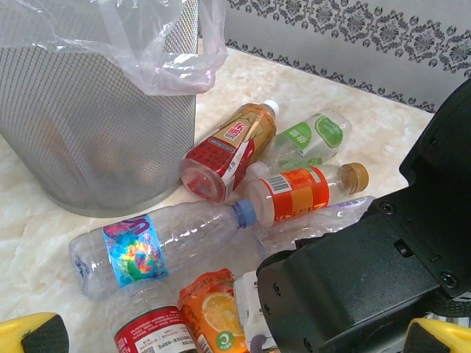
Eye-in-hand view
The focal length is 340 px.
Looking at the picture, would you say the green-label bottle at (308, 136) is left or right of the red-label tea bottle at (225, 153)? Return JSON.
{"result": "right"}
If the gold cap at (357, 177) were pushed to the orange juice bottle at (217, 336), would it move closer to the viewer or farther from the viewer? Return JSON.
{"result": "closer"}
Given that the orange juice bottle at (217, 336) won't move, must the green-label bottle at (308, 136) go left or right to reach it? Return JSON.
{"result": "left"}
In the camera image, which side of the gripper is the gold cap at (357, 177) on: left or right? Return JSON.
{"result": "right"}
